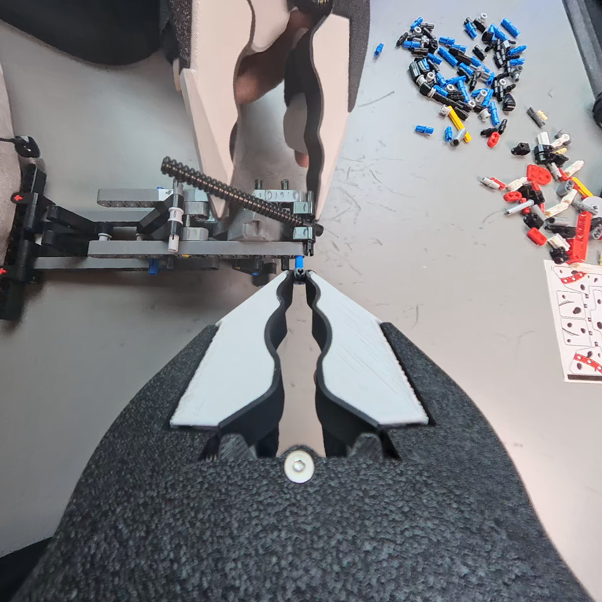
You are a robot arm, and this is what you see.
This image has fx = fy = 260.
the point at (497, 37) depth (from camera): 28.2 centimetres
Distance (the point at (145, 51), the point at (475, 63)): 31.4 centimetres
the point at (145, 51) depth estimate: 21.0 centimetres
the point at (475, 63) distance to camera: 26.6 centimetres
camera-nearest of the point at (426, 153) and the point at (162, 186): the point at (162, 186)
